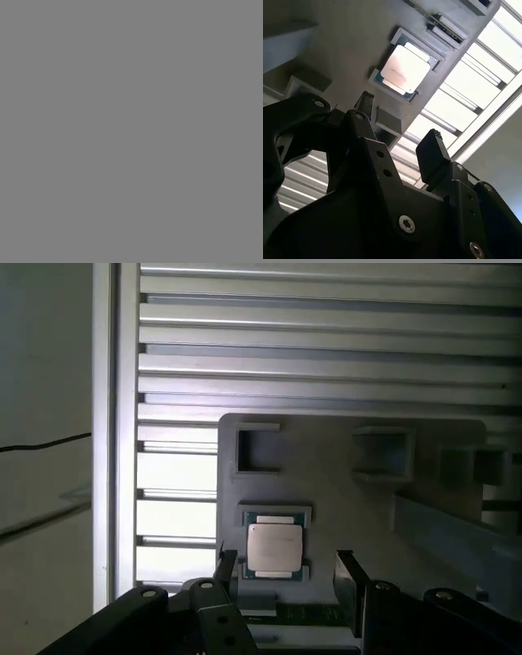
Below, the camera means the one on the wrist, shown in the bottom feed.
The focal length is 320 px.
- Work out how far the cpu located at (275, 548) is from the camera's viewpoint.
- ~24.8 cm.
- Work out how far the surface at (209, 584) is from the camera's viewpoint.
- ~11.7 cm.
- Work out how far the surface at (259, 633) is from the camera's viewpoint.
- ~26.8 cm.
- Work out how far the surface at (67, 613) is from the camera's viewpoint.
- ~115.1 cm.
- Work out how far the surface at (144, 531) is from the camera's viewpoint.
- ~27.0 cm.
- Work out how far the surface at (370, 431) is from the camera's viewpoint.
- ~22.3 cm.
